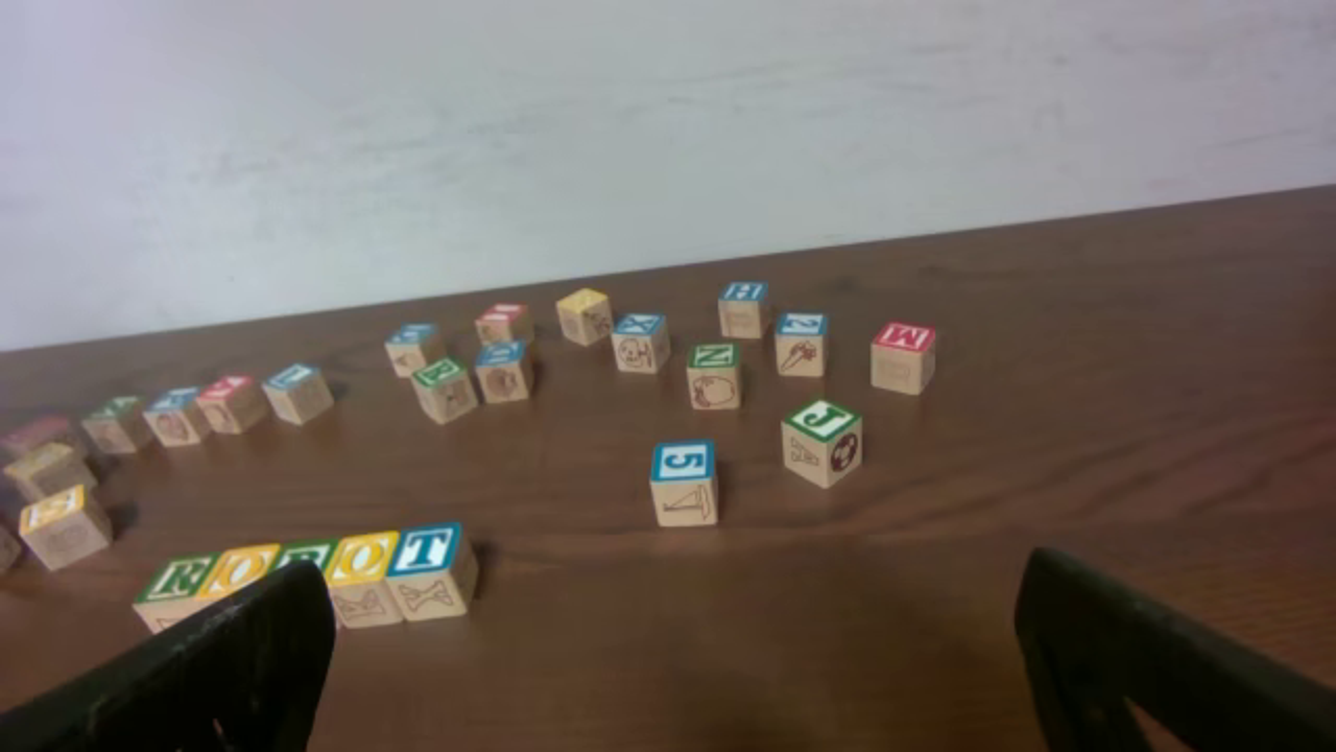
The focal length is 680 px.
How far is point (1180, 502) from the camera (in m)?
0.30
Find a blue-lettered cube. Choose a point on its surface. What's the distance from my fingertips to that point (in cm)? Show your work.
Where the fingertips would meet: pixel (660, 621), depth ≈ 9.5 cm
Blue-lettered cube: pixel (433, 567), depth ≈ 29.7 cm
Forward = object depth - fingertip depth = 29.7 - 9.5 = 20.2 cm
Right of the fingertips ≈ -10.0 cm
Down from the fingertips ≈ 5.1 cm
Straight-line distance = √(forward² + right² + down²) = √(20.2² + (-10.0)² + 5.1²) = 23.1 cm
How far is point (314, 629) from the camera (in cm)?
8.6
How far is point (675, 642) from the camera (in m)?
0.28
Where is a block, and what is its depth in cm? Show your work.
Location: (823, 429)
Opposite edges: (821, 400), (821, 485)
Size in the image = 485 - 400 = 85 px
Actual size ≈ 4.4 cm
Depth = focal length · actual size / size in the image = 680 · 4.4 / 85 = 35.2 cm
